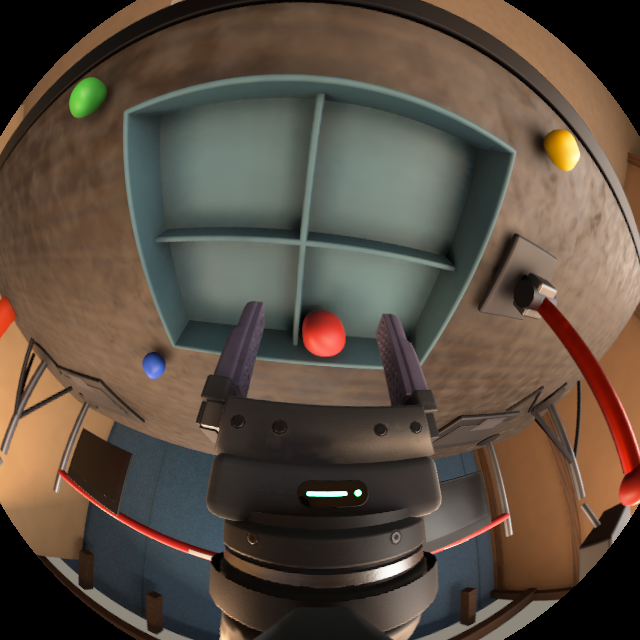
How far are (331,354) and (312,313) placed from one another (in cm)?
4.0

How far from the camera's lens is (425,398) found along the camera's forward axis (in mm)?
83

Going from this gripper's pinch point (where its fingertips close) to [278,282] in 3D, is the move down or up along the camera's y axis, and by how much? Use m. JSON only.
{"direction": "up", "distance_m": 0.032}

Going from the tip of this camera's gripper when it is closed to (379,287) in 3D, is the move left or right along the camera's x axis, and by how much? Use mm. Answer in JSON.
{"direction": "right", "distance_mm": 52}

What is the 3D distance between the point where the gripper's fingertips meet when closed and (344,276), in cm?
7.2

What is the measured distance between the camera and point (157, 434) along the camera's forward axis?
634 mm

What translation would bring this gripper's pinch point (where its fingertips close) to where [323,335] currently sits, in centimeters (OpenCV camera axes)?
(0.1, 1.4, 5.2)

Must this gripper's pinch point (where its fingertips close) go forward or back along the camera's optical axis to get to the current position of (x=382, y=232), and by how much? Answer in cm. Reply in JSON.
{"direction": "forward", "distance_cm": 3.1}

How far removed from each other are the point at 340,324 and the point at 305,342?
3.5cm

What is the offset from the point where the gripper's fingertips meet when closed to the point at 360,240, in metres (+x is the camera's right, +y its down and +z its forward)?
(0.029, -0.060, 0.030)

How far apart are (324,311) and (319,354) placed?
0.038 meters

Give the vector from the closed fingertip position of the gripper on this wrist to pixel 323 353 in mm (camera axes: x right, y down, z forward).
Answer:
(1, 30, 61)

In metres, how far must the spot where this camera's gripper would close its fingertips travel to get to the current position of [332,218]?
0.080

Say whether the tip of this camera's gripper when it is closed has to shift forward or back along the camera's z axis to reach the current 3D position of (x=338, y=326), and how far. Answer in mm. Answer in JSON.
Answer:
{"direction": "forward", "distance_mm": 63}

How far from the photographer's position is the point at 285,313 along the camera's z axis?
0.710 ft

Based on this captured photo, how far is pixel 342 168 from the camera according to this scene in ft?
0.426

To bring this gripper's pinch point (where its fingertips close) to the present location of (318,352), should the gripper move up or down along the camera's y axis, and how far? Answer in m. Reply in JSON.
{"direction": "down", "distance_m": 0.029}

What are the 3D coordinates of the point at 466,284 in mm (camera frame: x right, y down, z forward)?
(113, -27, 144)

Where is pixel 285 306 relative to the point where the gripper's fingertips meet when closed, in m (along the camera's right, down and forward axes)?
(-0.035, -0.012, 0.080)

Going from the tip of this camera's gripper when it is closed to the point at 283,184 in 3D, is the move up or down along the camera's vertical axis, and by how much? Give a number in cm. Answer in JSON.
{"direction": "up", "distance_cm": 9.6}
